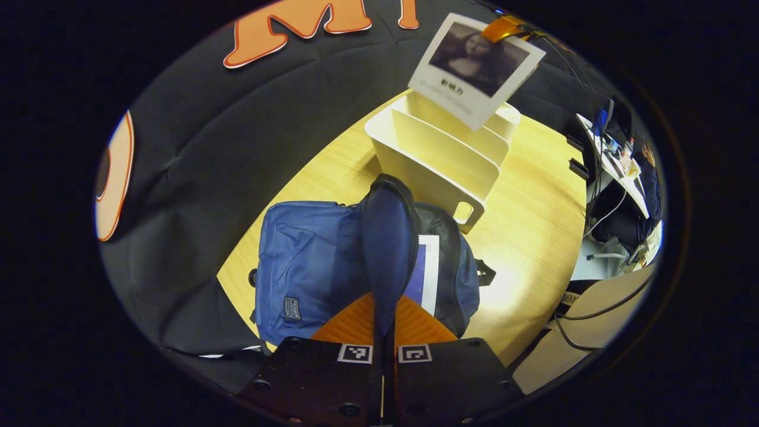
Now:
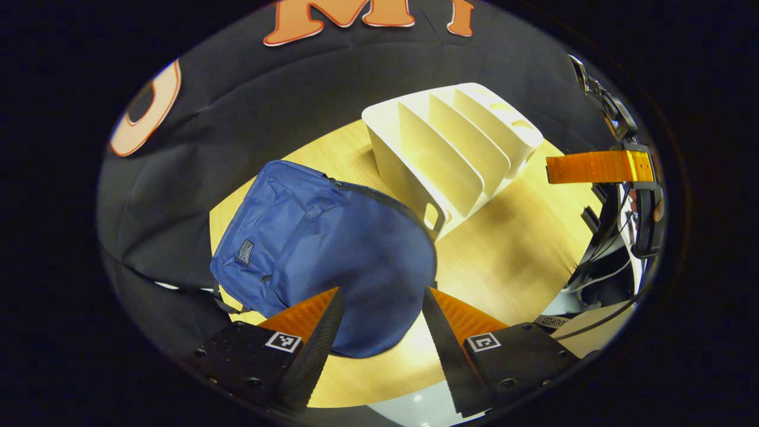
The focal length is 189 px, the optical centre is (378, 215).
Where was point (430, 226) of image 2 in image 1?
[462, 222]
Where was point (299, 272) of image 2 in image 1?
hidden
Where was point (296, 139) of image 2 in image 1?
[282, 173]
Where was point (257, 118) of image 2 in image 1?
[236, 160]
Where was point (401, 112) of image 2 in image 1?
[395, 118]
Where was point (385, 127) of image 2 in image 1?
[384, 137]
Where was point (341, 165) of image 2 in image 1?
[342, 188]
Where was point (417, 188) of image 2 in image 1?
[440, 191]
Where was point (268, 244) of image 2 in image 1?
[314, 292]
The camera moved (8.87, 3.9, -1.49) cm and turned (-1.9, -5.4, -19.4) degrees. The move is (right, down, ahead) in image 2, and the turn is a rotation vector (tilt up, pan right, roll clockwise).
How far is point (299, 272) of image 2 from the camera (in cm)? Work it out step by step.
In image 1: hidden, so can't triangulate
Depth by eye ≈ 30.1 cm
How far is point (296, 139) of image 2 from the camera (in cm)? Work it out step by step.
In image 1: (282, 173)
Lens distortion: too large to triangulate
Depth by eye ≈ 48.5 cm
